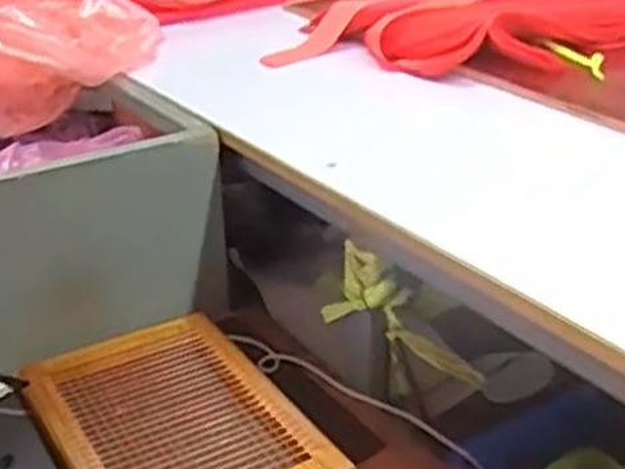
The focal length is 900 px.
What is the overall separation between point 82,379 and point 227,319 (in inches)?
7.87

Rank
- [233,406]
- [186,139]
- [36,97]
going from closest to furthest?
1. [233,406]
2. [186,139]
3. [36,97]

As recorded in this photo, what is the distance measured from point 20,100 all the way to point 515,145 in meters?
0.66

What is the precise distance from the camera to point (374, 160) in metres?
1.26

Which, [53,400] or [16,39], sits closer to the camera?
[53,400]

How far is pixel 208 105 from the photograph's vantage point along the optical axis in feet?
4.40

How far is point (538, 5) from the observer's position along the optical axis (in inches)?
49.47

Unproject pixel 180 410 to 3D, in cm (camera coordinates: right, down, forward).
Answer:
(-13.7, 18.3, 91.9)

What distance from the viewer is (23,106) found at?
3.941ft

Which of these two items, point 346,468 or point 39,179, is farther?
point 39,179

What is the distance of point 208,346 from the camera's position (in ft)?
3.32

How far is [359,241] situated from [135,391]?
286 mm

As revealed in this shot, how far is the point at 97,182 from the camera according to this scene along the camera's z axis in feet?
3.13

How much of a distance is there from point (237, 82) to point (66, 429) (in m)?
0.62

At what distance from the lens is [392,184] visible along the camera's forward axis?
1272mm

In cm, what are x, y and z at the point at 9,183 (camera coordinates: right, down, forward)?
(-31.4, -5.4, 91.6)

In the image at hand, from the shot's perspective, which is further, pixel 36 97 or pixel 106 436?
pixel 36 97

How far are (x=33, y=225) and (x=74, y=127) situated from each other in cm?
34.6

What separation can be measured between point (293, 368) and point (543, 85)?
1.617 ft

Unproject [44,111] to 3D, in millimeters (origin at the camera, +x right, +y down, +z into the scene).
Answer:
(-366, -168, 1216)

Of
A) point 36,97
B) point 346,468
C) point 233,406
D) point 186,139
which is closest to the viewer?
point 346,468

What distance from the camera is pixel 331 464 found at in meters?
0.84

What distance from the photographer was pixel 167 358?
3.223 feet
